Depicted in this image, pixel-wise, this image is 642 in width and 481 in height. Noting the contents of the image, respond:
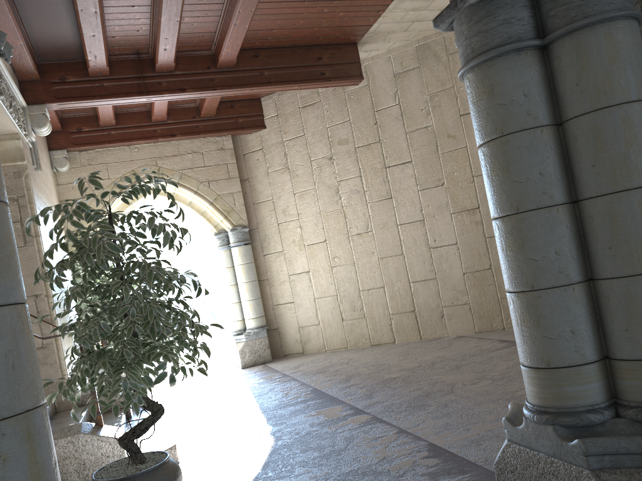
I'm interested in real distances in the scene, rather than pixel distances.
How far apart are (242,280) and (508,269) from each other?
553 cm

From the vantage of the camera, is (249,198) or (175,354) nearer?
(175,354)

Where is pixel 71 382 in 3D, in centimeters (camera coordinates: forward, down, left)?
(237, 50, 106)

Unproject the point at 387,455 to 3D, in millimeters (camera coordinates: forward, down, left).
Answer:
(2878, 979, -343)

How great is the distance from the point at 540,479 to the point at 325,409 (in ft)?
8.16

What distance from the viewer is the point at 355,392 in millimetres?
4441

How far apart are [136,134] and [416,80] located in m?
3.33

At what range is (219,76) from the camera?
5.45 meters

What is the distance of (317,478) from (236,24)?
3.65 metres

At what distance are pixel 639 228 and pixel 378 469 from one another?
1.73 meters

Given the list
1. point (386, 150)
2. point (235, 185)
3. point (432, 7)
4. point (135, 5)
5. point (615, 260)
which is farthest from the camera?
point (235, 185)

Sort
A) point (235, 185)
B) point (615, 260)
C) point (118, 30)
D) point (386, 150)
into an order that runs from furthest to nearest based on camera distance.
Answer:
point (235, 185), point (386, 150), point (118, 30), point (615, 260)

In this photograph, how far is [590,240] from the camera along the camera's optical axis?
5.20ft

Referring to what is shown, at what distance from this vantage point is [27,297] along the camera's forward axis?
173 inches

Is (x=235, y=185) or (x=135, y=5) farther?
(x=235, y=185)

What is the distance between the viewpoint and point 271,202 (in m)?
7.16

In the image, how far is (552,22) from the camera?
158 cm

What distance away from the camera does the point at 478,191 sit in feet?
19.8

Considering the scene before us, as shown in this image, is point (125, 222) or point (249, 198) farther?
point (249, 198)

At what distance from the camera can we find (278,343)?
23.8 feet

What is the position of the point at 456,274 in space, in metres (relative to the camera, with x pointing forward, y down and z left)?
(6.20, 0.09, -1.51)

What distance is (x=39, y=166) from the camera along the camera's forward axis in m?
4.89

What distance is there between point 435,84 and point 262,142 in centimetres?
229
